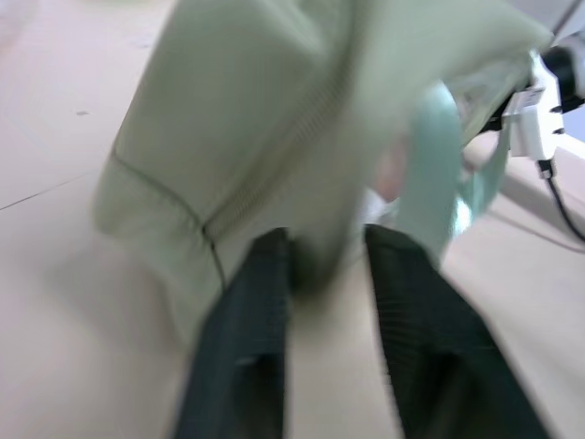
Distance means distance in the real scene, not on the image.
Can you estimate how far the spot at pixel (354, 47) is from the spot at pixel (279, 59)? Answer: Approximately 1.8 cm
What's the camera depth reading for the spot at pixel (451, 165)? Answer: Approximately 10.2 cm
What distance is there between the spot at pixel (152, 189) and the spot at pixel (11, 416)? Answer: Approximately 9.9 cm
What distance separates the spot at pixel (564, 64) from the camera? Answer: Approximately 28.4 cm
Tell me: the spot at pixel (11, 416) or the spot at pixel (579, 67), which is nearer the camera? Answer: The spot at pixel (11, 416)
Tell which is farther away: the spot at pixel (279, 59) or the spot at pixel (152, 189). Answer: The spot at pixel (152, 189)
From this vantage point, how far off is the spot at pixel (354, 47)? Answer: Approximately 8.6 cm
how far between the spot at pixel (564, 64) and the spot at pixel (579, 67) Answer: Approximately 1.1 cm
